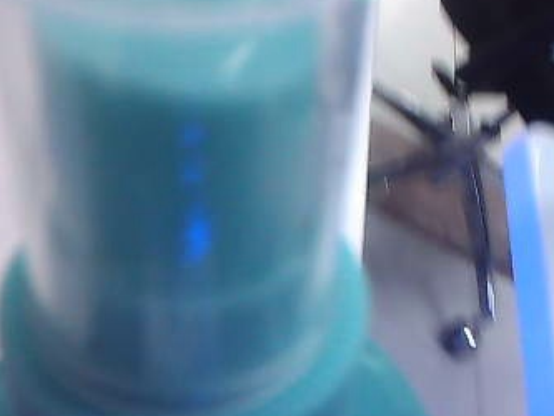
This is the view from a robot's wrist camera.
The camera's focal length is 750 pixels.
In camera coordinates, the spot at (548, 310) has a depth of 35.8cm.
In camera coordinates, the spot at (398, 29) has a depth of 173.7cm.
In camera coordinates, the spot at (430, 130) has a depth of 143.0cm.
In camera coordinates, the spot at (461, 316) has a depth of 151.4cm.
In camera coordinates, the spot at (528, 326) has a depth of 36.4cm.
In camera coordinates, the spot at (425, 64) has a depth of 170.0cm.
